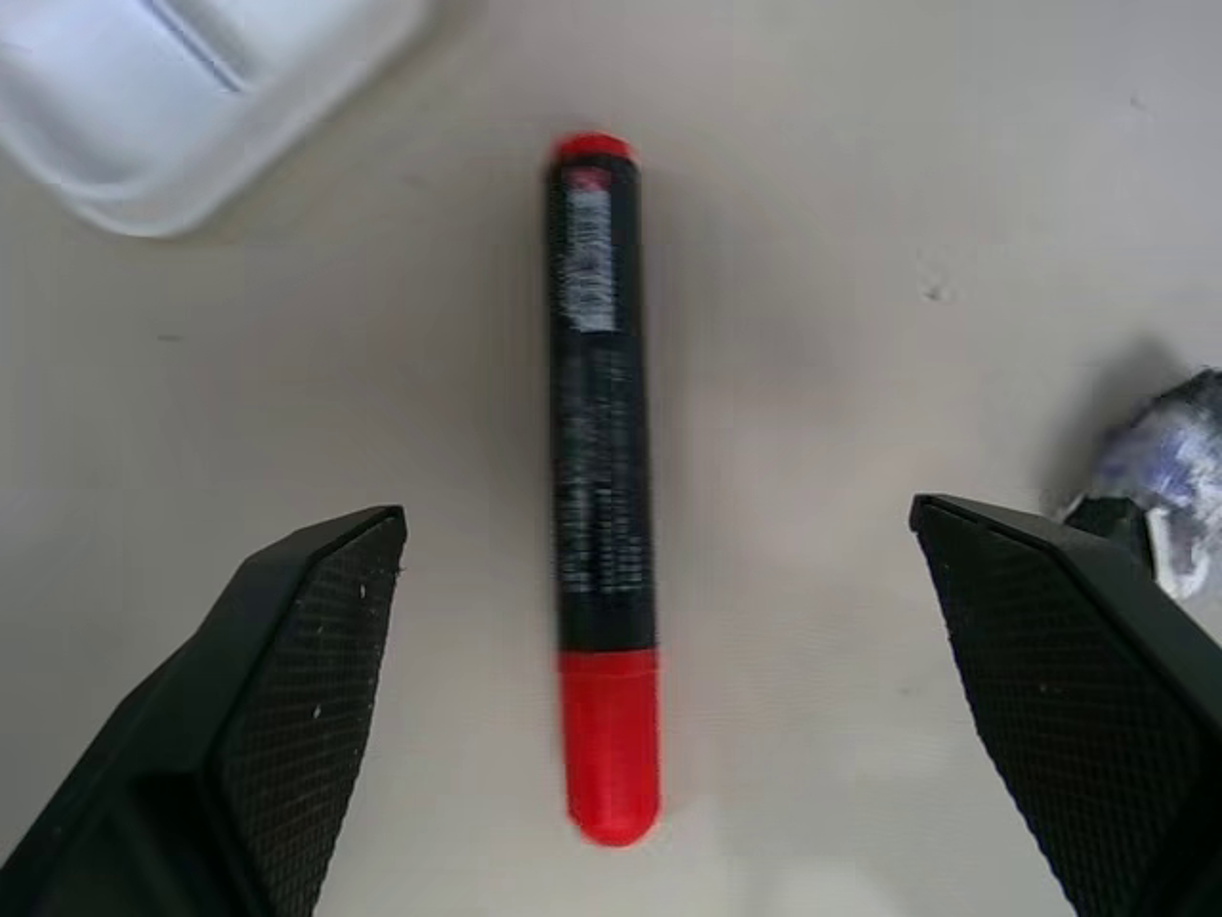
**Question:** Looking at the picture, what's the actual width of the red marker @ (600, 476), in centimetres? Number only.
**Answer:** 1.8

